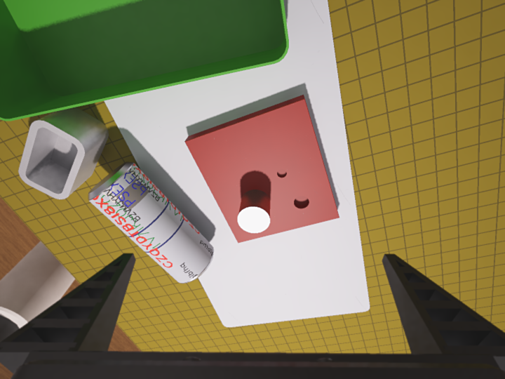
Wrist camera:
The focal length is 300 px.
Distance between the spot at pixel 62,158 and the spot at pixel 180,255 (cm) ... 15
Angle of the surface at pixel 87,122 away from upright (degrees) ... 0
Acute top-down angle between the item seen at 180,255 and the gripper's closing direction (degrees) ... 56
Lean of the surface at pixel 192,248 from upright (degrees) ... 31
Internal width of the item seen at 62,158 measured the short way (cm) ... 3
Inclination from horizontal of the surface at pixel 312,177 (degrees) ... 0
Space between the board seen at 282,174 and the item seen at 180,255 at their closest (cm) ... 3
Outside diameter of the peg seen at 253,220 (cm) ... 3
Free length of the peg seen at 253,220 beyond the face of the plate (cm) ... 3
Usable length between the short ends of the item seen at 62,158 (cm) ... 6
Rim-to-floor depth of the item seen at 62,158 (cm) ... 4
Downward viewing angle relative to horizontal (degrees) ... 58
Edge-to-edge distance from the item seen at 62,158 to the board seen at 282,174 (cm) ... 8
